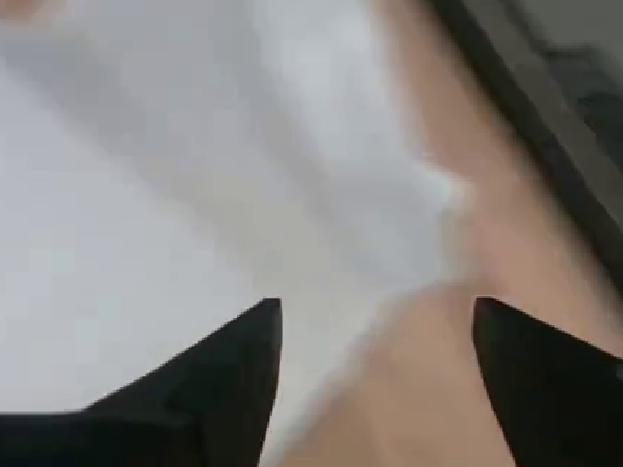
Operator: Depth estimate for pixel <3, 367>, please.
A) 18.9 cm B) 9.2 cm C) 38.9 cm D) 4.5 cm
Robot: A
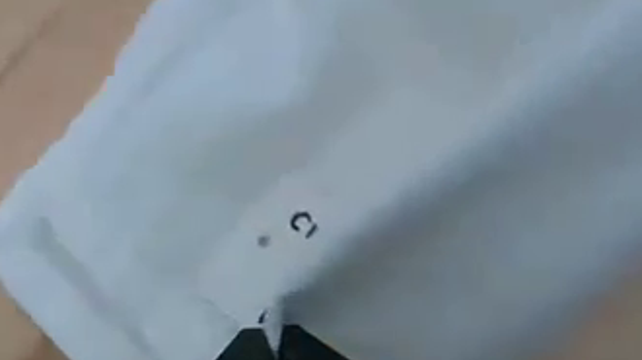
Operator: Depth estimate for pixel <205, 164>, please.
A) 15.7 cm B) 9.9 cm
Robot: A
